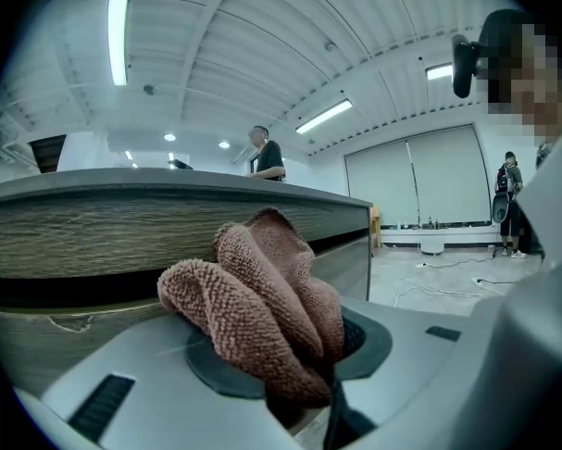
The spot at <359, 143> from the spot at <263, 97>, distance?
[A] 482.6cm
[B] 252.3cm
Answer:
[B]
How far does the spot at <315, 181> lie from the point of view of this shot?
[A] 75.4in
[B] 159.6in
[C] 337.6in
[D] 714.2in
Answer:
[B]
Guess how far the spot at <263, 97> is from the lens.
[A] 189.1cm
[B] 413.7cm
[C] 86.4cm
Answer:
[A]
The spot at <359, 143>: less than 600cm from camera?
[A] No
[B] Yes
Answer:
[B]
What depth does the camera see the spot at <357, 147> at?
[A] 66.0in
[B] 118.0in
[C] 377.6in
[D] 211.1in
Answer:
[B]
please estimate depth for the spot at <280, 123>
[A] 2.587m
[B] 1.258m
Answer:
[A]
